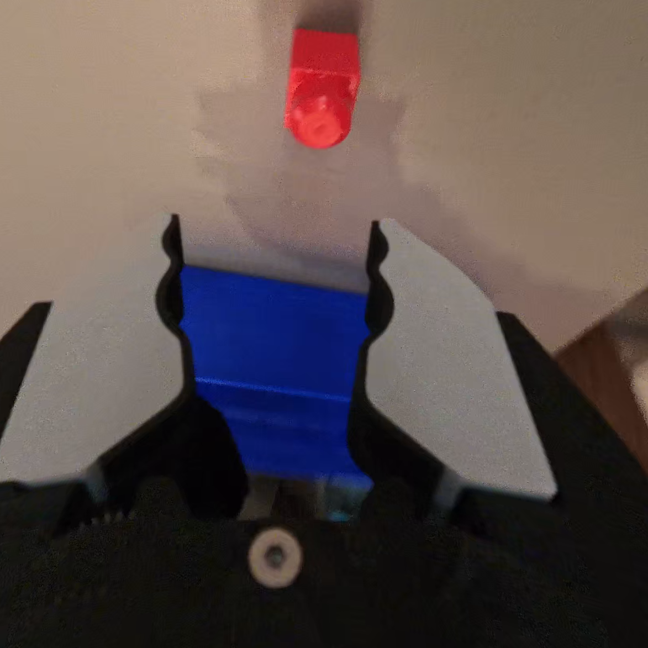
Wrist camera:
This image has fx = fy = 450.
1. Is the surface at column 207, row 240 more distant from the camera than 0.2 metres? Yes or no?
Yes
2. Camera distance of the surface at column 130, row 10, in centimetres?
18.2 centimetres
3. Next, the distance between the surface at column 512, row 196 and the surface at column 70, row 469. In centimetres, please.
29.9 centimetres
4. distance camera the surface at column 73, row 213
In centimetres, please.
30.5 centimetres
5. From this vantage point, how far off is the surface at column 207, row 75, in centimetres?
21.4 centimetres
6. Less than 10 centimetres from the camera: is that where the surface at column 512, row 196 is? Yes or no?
No
